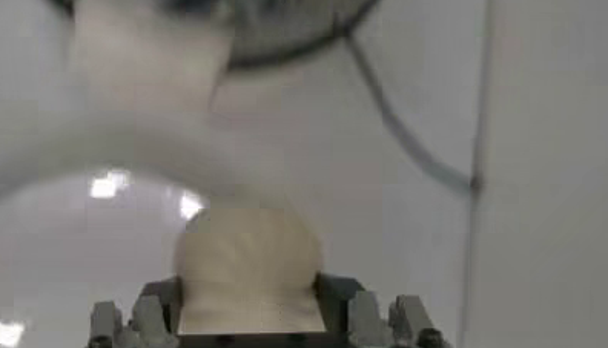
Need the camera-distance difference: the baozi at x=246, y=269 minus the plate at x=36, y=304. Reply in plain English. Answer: My estimate is -7 inches.
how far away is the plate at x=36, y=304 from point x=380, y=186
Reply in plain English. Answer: Roughly 13 inches.
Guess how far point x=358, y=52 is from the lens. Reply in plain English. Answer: Its depth is about 21 inches.
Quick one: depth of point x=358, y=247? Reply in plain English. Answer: Its depth is about 20 inches.
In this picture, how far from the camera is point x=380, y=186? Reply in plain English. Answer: Close to 20 inches.
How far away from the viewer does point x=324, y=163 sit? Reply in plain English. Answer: Approximately 20 inches.
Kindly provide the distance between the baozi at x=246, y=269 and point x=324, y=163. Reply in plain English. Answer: Looks like 11 inches.
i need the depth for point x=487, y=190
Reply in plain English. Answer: Somewhere near 21 inches.
